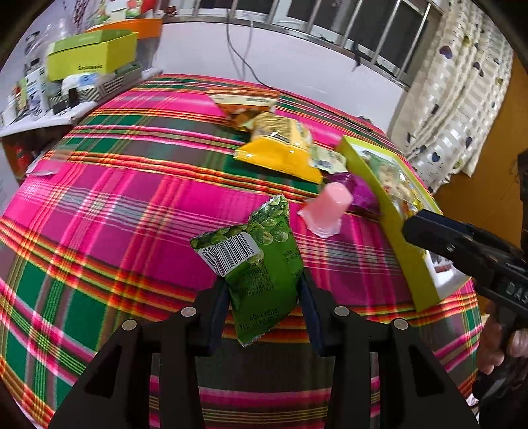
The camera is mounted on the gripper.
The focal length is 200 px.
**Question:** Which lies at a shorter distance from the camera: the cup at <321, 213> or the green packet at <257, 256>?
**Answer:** green packet

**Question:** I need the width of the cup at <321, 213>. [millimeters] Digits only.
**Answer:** 35

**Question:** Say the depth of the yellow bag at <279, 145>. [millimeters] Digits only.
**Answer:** 195

